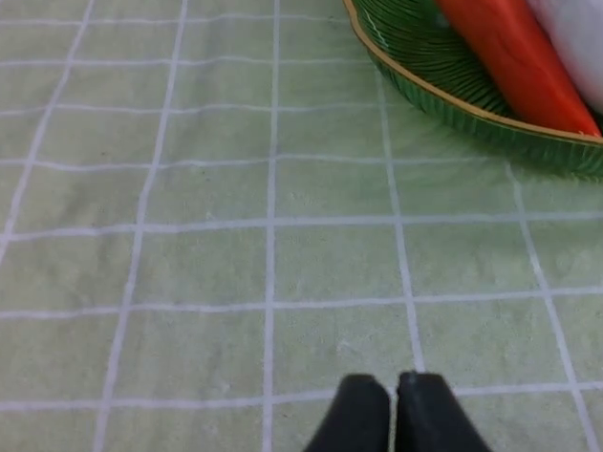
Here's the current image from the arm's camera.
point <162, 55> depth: 41 cm
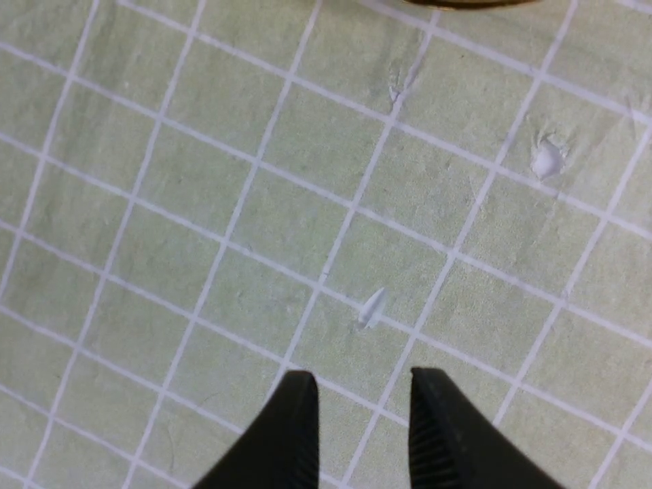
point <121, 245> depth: 30 cm
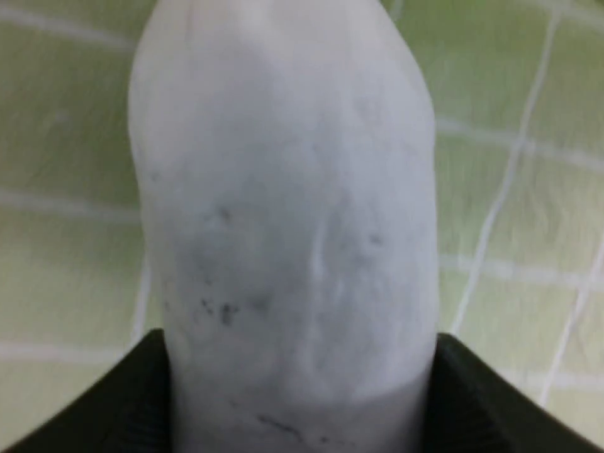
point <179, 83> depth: 8 cm
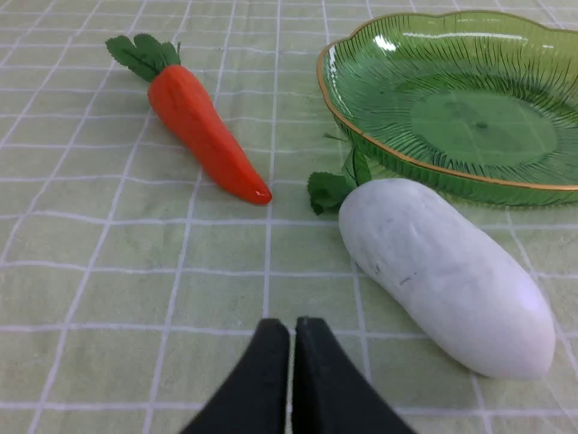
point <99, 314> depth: 27 cm
